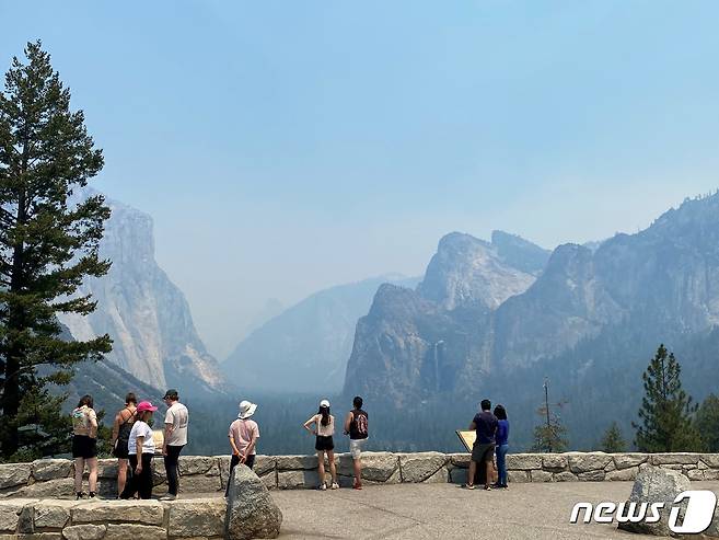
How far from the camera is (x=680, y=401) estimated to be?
45447mm

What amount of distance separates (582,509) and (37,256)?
20.9 metres

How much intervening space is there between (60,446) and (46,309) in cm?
534

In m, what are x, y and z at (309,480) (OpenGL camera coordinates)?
(-1.00, -4.18, -12.02)

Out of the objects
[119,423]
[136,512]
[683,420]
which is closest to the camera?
[136,512]

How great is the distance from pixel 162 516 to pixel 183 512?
0.29m

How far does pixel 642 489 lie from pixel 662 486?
278mm

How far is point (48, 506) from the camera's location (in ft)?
27.0

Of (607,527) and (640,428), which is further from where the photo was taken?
(640,428)

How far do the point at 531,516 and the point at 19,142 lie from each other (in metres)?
24.1

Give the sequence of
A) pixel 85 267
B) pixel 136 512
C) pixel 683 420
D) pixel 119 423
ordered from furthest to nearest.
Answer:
pixel 683 420 → pixel 85 267 → pixel 119 423 → pixel 136 512

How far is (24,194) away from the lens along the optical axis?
939 inches

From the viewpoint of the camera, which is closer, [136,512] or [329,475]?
[136,512]

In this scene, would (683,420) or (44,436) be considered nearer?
(44,436)

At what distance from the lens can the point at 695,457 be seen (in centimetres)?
1459

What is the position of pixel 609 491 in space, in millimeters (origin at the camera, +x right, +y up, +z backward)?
(5071, -4493, -12269)

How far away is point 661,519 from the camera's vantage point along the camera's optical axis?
853cm

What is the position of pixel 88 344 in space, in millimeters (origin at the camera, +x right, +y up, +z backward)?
(-10582, -2902, -23556)

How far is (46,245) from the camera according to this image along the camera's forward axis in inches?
895

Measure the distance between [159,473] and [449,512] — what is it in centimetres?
554

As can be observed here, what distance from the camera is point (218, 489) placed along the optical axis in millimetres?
11729

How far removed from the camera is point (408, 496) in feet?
36.4

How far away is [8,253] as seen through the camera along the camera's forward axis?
23887 mm
